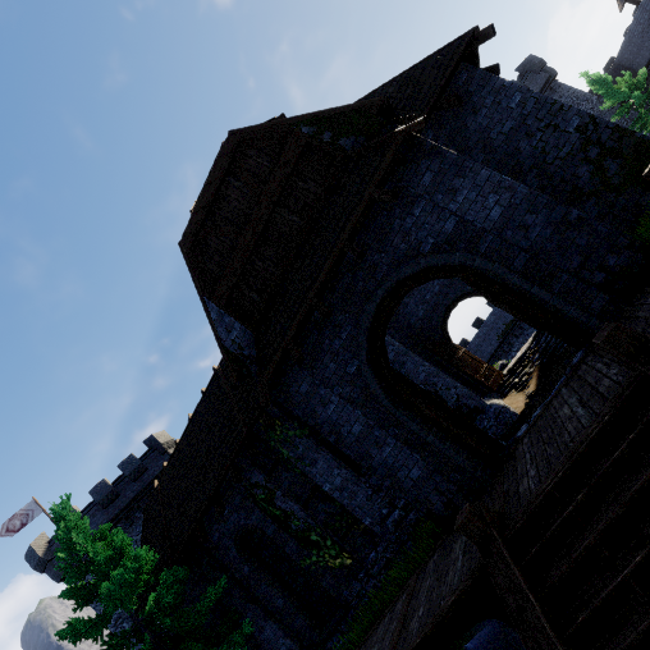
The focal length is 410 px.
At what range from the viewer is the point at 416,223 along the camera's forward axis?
8187 millimetres

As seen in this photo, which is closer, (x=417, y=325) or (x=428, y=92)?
(x=428, y=92)

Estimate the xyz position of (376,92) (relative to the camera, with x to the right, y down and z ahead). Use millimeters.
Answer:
(1616, -7049, 12501)

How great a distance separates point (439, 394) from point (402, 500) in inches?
228

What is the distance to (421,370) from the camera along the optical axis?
16.4 metres

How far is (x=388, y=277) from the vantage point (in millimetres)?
8209

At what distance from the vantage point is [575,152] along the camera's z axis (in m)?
9.60

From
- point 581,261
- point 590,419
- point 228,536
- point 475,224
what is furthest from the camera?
point 228,536

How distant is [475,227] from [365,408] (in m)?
4.28

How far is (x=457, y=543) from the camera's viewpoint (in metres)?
7.20

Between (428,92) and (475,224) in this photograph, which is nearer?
(475,224)

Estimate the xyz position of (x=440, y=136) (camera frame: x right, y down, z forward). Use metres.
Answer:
(3.10, -4.99, 10.82)

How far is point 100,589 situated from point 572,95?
1889 inches

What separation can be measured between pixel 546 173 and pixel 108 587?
1572cm

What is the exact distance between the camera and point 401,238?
8.32 m

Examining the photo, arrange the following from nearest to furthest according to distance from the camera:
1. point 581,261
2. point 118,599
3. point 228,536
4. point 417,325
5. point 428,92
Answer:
point 581,261 < point 428,92 < point 118,599 < point 228,536 < point 417,325

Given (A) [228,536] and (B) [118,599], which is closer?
(B) [118,599]

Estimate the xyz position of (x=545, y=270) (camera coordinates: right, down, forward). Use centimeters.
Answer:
(400, -98, 728)

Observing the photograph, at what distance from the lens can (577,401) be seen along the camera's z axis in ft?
19.8

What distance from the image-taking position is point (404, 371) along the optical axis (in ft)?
54.6

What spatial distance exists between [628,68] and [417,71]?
129 feet

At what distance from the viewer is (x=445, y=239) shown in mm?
7962

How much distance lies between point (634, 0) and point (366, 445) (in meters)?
42.4
